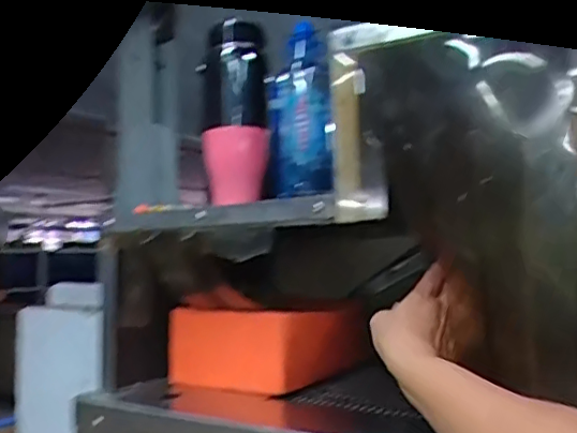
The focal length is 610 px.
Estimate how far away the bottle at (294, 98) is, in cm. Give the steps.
Edges: (299, 22), (299, 195)
Real span ~ 27.0 cm
Span in the image = 195 - 22 = 173 px
Distance from the camera = focal length * real span / span in the image = 610 * 27.0 / 173 = 95.2 cm
